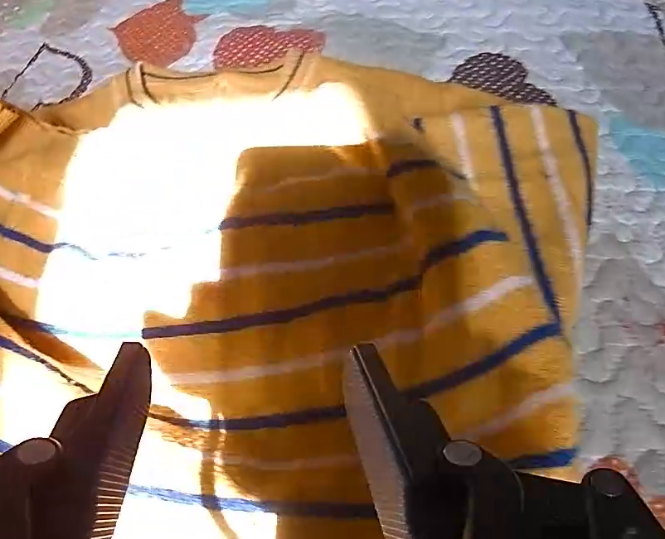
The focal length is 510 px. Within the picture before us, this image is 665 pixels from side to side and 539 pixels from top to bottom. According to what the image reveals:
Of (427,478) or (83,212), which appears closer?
(427,478)

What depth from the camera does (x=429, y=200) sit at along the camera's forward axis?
195mm

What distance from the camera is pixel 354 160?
0.717ft

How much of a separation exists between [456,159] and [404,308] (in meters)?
0.10

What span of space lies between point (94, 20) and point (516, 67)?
15.79 inches

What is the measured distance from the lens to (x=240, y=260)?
0.656 ft

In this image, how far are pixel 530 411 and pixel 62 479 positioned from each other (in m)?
0.14

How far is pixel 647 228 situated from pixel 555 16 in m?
0.20

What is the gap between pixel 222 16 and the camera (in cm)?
39.7

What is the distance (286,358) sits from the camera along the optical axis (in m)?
0.18

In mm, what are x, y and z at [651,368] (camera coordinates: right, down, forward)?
(139, 45, 187)

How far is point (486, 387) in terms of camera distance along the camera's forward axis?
0.529 ft

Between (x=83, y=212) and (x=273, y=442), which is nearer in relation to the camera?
(x=273, y=442)

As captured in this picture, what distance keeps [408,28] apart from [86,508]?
37.2cm

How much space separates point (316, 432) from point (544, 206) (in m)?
0.14

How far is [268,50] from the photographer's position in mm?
351

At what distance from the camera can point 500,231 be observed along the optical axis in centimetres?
18.8

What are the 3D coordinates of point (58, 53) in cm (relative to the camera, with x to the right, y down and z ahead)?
(-26.1, -20.9, 40.9)

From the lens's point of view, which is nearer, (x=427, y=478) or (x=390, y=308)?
(x=427, y=478)

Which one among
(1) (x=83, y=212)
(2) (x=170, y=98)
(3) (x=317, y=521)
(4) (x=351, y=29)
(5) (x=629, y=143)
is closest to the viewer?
(3) (x=317, y=521)

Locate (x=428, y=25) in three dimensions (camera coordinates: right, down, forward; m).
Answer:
(0.078, -0.181, 0.351)

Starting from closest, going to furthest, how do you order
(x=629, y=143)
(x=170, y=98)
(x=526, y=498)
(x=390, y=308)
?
(x=526, y=498) → (x=390, y=308) → (x=629, y=143) → (x=170, y=98)

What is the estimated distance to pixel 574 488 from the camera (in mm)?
77
